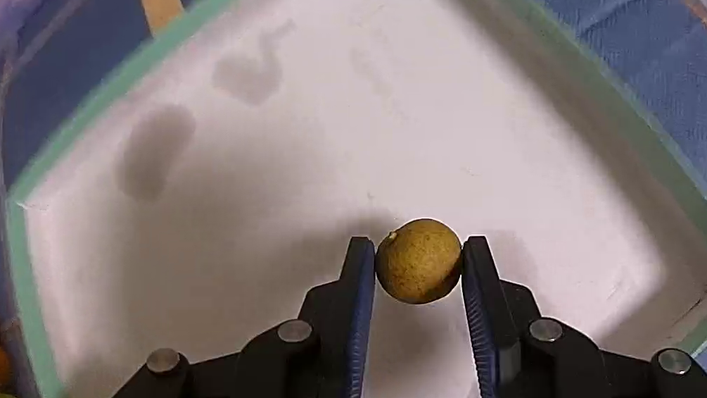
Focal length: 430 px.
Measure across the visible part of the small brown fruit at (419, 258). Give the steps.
Physical size ≈ 2.5 cm
Endpoints: (419, 219), (419, 304)
Size in the image = 304 - 219 = 85 px
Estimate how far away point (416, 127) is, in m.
0.172
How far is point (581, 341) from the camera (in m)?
0.073
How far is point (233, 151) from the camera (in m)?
0.186
